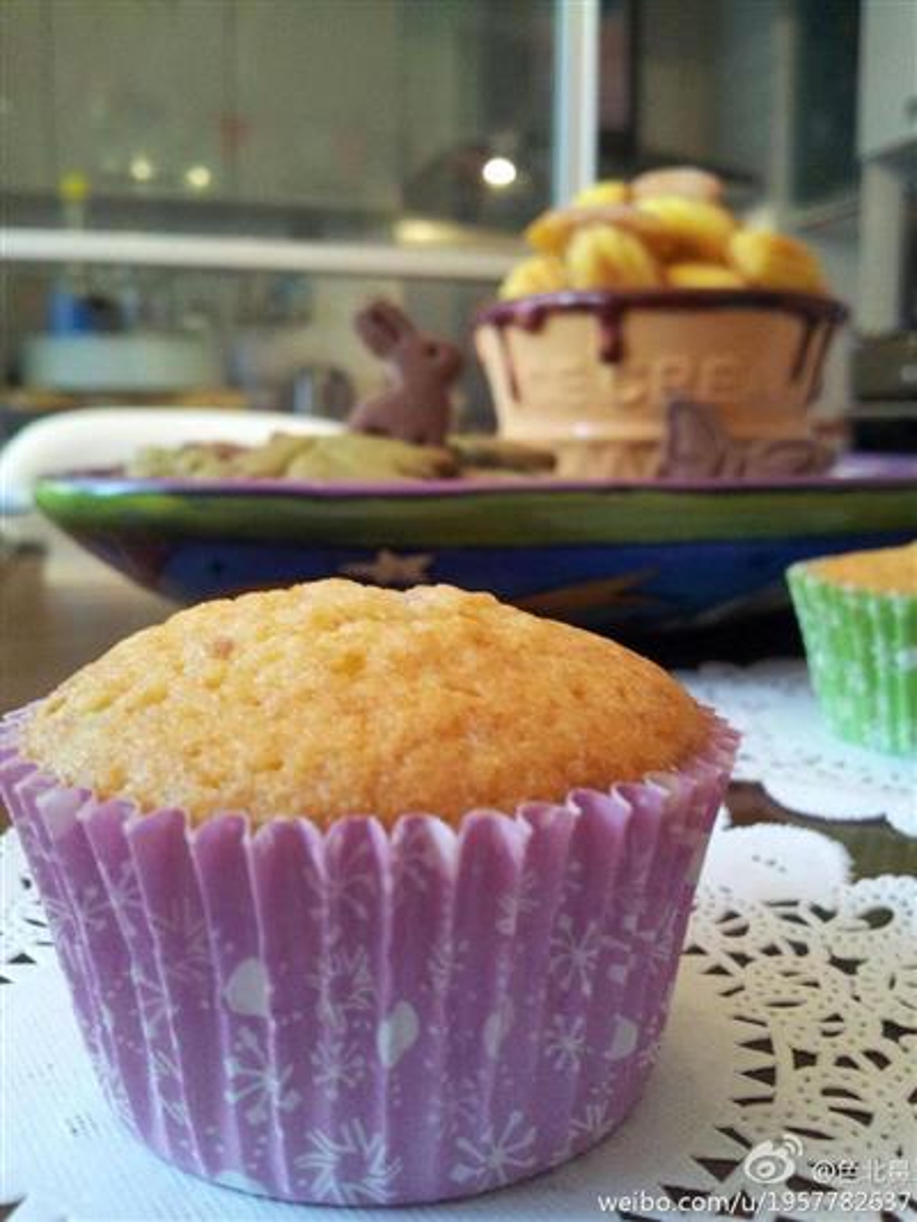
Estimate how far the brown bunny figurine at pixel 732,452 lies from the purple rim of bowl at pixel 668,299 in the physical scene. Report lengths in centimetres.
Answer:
5.3 cm
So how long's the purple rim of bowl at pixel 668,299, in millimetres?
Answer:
114 mm
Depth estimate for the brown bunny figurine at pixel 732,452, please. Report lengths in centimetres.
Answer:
55.2 cm
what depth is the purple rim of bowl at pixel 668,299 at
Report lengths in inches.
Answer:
22.3 in
